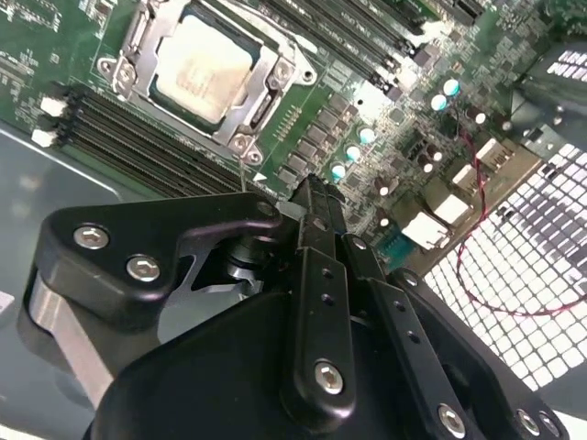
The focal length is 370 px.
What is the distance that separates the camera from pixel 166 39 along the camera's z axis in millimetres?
181

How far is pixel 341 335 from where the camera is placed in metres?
0.074

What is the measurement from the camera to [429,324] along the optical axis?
0.337 feet

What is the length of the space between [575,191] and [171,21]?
20.1 centimetres

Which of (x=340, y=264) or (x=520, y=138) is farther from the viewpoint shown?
(x=520, y=138)

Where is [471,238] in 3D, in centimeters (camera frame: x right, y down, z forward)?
(9.7, 1.1, 19.5)

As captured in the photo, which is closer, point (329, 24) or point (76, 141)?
point (329, 24)

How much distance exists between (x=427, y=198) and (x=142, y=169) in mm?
173

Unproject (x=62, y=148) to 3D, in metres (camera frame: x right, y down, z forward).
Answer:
(-0.137, -0.042, 0.215)

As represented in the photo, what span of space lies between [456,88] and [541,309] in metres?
0.114

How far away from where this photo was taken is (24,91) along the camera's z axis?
0.203m

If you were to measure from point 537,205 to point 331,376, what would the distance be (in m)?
0.154

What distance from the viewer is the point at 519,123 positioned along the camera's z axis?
0.197 metres

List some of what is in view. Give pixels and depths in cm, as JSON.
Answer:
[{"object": "silver cpu cover", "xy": [266, 81], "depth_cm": 19.3}]

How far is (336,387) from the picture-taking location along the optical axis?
62 mm

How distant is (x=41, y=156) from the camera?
0.211 meters

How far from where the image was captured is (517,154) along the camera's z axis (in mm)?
192

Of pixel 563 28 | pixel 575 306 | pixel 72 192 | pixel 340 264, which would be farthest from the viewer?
pixel 72 192
